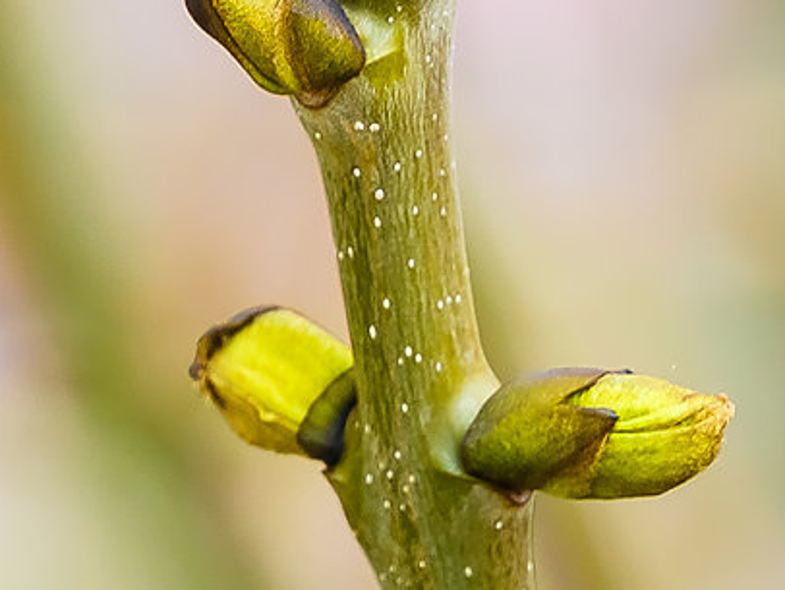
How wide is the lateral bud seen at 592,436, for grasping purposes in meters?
0.005
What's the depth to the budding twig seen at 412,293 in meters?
0.128
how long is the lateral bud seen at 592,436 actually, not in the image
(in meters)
0.011
